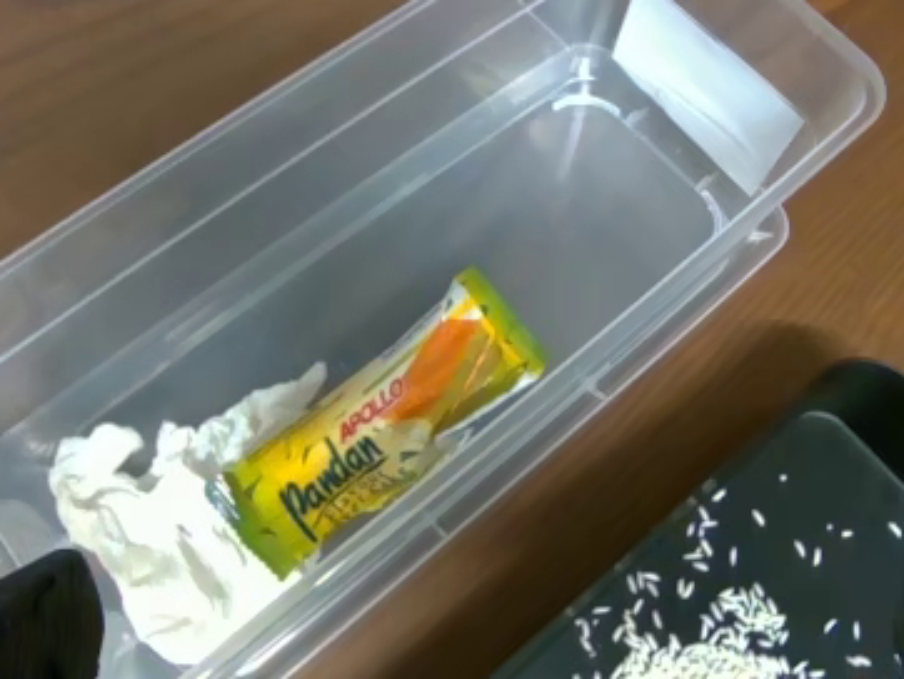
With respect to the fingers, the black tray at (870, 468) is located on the right.
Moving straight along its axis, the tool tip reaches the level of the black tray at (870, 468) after 19.8 cm.
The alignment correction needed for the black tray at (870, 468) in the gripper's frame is 15.3 cm to the right and 11.3 cm down.
